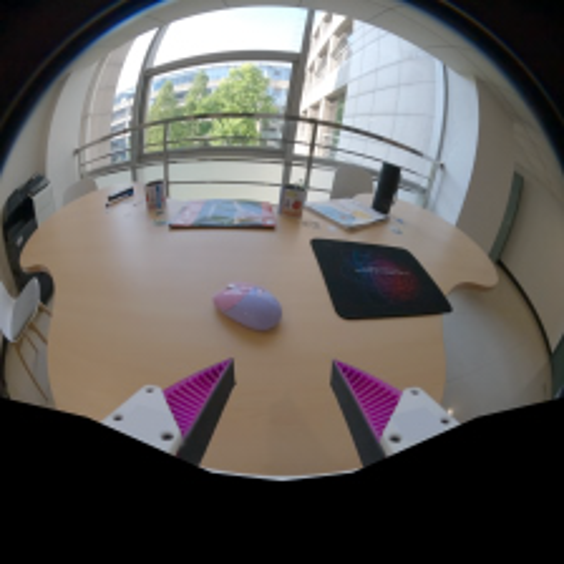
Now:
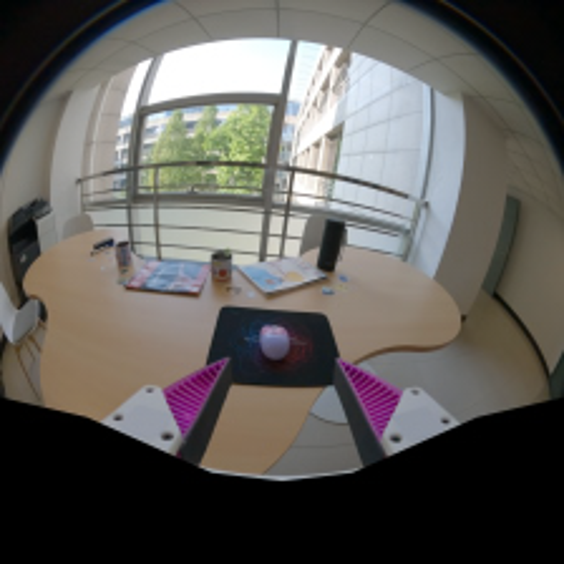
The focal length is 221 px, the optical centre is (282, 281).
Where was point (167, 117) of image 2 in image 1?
[173, 76]
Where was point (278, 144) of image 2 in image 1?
[298, 99]
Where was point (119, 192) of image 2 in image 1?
[121, 155]
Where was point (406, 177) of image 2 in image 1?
[419, 139]
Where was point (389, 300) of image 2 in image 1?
[443, 244]
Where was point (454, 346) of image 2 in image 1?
[469, 303]
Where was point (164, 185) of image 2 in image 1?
[173, 141]
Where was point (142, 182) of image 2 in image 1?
[148, 141]
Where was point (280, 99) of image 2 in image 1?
[300, 56]
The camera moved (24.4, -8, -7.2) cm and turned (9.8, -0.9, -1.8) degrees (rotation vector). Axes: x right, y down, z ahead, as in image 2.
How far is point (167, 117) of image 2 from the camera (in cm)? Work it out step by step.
Same point in image 1: (173, 76)
Lens distortion: too large to triangulate
Depth ≈ 148.2 cm
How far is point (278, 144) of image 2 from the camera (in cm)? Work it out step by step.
Same point in image 1: (298, 99)
Lens distortion: too large to triangulate
Depth ≈ 167.9 cm
